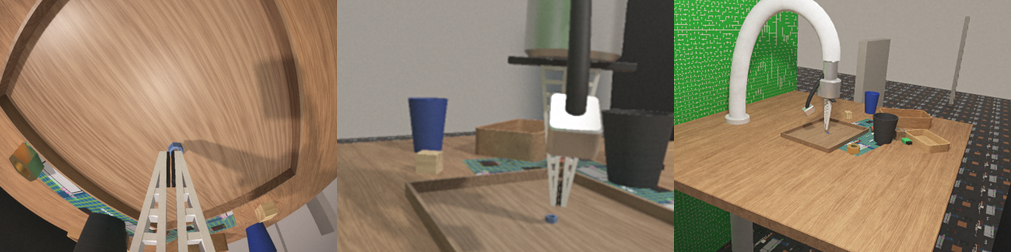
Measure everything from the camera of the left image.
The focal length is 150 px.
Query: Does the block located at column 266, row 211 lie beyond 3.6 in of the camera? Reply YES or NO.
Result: YES
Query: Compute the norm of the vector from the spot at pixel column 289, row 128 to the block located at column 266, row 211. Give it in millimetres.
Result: 164 mm
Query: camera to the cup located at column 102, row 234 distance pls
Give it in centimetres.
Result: 14.8 cm
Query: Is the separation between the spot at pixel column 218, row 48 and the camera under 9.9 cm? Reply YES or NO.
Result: YES
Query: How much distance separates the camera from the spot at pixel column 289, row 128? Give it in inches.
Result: 4.1 in
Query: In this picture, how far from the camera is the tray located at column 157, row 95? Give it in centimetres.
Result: 8.7 cm
